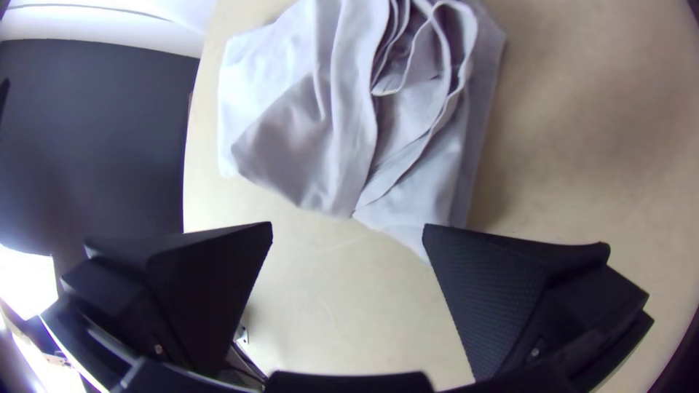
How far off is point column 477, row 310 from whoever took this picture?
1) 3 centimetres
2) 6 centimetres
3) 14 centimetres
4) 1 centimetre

2)

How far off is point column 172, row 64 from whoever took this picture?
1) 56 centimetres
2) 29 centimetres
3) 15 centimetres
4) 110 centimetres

4)

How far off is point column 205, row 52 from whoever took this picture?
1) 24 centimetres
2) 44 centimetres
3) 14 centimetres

2)

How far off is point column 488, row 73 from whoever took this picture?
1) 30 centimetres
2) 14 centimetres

2)

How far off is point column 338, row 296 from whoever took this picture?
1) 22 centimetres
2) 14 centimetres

1)

